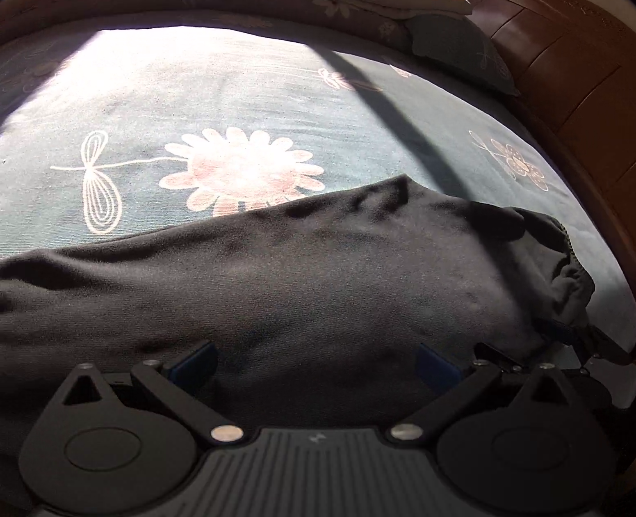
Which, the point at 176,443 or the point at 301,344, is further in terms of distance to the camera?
the point at 301,344

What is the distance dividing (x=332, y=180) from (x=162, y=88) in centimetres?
25.1

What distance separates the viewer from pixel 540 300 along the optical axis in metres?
0.28

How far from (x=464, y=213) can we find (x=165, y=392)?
314 millimetres

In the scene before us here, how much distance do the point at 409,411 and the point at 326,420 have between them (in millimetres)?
57

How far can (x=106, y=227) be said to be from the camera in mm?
185

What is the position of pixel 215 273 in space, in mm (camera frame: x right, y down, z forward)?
(-64, 9, 184)

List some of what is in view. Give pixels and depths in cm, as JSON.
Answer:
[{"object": "pillow", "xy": [456, 47], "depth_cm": 70.4}, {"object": "dark garment", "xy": [321, 273], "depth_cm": 20.7}]

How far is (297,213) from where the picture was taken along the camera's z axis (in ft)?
0.75

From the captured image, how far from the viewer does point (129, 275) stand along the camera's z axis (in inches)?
6.43

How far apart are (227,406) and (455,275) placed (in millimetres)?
211

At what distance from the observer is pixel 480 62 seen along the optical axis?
725 mm

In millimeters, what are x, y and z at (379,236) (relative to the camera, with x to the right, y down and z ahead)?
(50, -18, 243)

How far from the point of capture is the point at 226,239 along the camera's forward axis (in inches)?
7.90

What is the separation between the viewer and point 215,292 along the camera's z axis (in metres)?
0.18

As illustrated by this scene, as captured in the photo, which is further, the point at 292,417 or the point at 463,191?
the point at 463,191

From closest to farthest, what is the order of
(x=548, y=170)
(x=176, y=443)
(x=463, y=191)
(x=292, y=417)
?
(x=176, y=443)
(x=292, y=417)
(x=463, y=191)
(x=548, y=170)

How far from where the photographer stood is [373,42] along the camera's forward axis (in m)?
0.74
